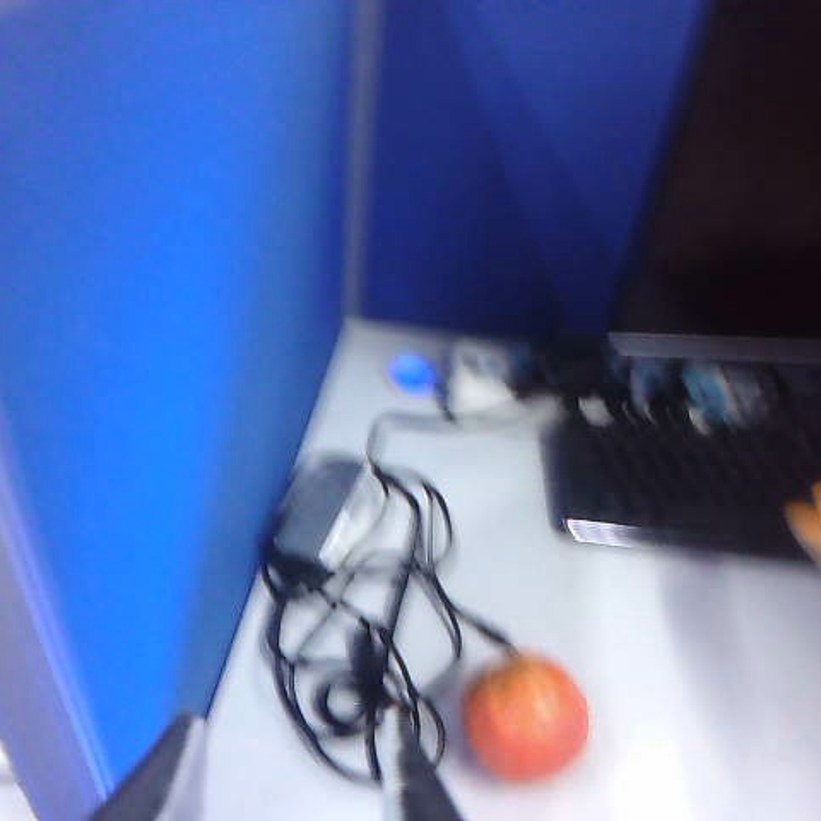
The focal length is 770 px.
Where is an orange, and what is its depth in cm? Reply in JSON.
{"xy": [527, 719], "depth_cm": 43.9}
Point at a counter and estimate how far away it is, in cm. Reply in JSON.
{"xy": [695, 652], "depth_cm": 55.8}
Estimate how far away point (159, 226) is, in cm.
30.9
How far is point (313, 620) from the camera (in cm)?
56.4
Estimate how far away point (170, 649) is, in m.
0.41
